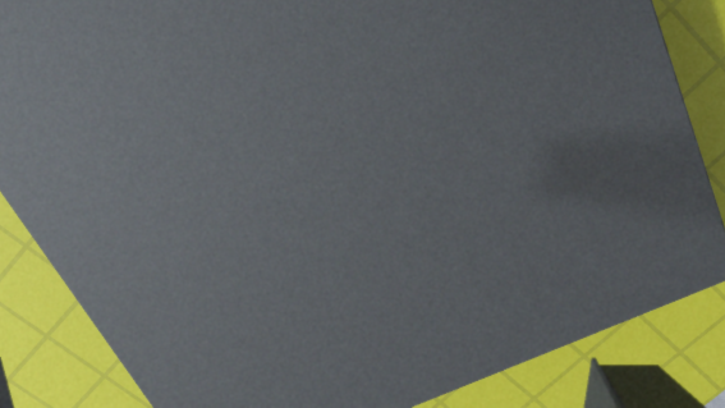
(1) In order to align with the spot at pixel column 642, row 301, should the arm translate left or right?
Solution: Right
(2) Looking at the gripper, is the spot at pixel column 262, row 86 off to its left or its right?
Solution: Left
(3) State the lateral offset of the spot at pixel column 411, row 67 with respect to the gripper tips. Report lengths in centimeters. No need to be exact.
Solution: 2 centimeters right
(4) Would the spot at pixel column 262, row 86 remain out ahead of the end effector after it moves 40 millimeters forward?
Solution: Yes
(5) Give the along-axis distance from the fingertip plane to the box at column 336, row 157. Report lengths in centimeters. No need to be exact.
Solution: 10 centimeters
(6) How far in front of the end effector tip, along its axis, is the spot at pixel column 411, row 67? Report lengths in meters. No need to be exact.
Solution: 0.10 meters
